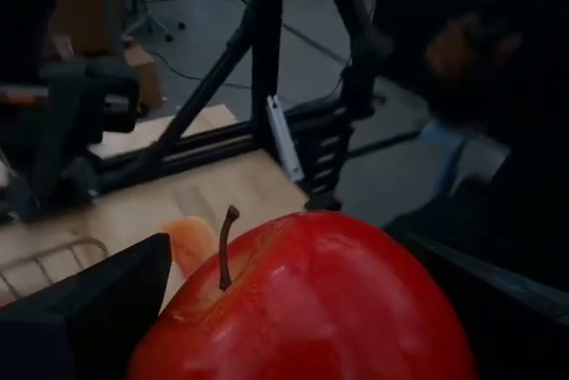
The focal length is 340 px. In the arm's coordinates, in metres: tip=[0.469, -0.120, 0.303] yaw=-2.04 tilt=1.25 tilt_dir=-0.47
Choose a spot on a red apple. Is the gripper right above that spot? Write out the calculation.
Red apple: pixel (312, 307)
Going straight down, the gripper lands: below the picture
Offset right in the picture ≈ -0.001 m
Offset up in the picture ≈ -0.038 m, ignoring height (the point only appears above the landing spot because of the viewpoint)
Picture right, in the arm's axes = (cos(yaw), sin(yaw)) = (cos(-2.04), sin(-2.04)) = (-0.452, -0.892)
Picture up, in the arm's axes = (-sin(yaw), cos(yaw)) = (0.892, -0.452)
Move = offset right × picture right + offset up × picture up = -0.001 × (-0.452, -0.892) + (-0.038) × (0.892, -0.452) = (-0.033, 0.018) m
Goal = tip + move = (0.469, -0.120) + (-0.033, 0.018) = (0.436, -0.102) m
Distance to move = √((-0.033)² + 0.018²) = 0.038 m
Lined up (within 0.02 m)? 0.038 ≥ 0.02, so no
